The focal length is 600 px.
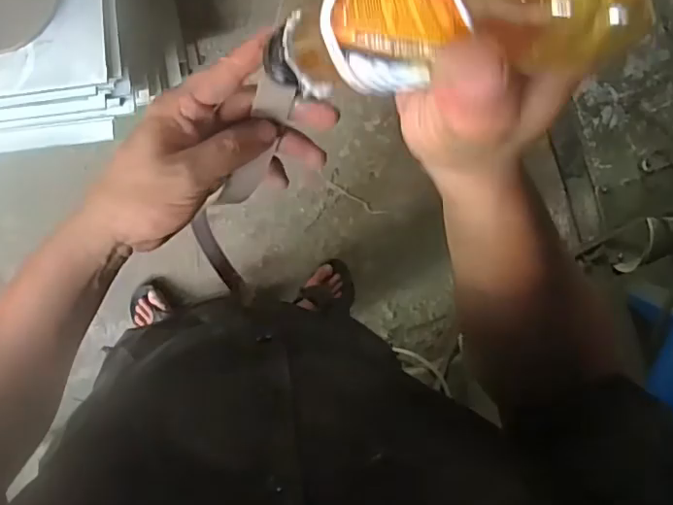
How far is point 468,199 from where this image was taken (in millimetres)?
244

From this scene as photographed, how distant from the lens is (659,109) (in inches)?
66.49

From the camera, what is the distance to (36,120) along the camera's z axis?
79.3 cm

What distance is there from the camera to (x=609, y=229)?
1.60 metres

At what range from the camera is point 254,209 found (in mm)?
1456

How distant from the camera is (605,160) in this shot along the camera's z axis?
1.62 metres
